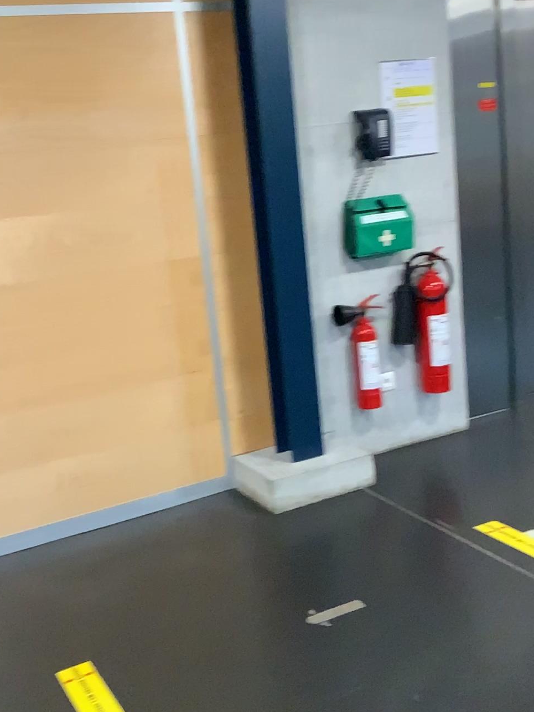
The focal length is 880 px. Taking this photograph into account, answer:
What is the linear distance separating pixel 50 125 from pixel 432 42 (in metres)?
1.84

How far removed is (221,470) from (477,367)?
4.82 ft

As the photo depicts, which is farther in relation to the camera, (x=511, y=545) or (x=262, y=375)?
(x=262, y=375)

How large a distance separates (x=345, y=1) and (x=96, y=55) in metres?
1.16

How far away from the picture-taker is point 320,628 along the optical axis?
2.75 m

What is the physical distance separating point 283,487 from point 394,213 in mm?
1322

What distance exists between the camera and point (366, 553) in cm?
322

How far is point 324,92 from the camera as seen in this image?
3.83 meters

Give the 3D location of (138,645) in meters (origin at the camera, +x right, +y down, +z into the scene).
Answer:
(-0.40, 0.90, 2.74)

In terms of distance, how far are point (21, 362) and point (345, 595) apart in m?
1.52

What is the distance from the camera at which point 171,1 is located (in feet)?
11.5

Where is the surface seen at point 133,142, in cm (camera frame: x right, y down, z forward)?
(-54, -86, 351)

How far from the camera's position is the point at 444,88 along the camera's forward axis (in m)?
4.14

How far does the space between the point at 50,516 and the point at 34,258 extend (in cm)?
106

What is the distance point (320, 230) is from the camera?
152 inches

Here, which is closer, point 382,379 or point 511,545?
point 511,545

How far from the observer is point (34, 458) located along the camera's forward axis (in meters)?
3.53

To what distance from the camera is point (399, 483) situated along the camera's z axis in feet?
12.6

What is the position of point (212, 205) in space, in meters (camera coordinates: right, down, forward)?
(-0.23, -0.64, 3.71)

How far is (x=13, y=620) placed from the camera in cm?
296
